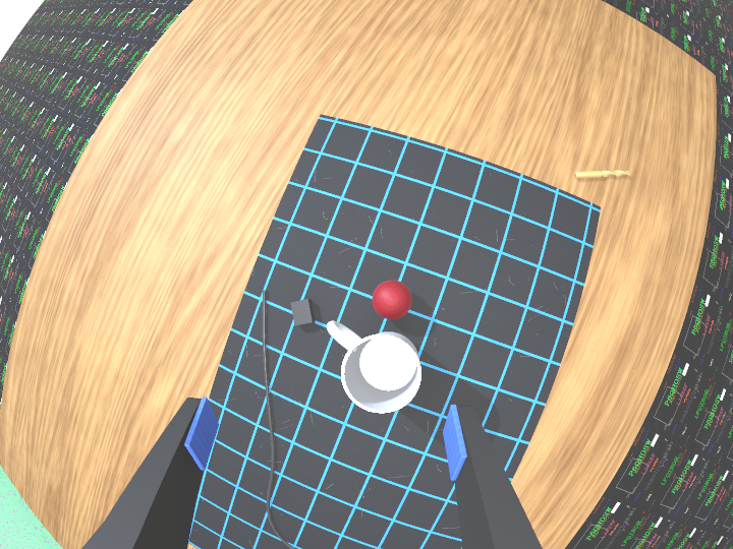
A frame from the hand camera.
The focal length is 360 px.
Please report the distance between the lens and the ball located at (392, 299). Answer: 14.4 in
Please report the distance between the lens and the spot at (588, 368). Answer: 14.5 in
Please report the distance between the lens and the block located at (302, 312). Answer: 16.0 in
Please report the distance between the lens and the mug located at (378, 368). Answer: 15.6 in
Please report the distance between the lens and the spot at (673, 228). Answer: 14.6 in
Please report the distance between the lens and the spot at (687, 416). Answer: 33.3 in
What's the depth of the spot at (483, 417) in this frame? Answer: 14.9 in
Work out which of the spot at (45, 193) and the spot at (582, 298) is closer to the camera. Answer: the spot at (582, 298)
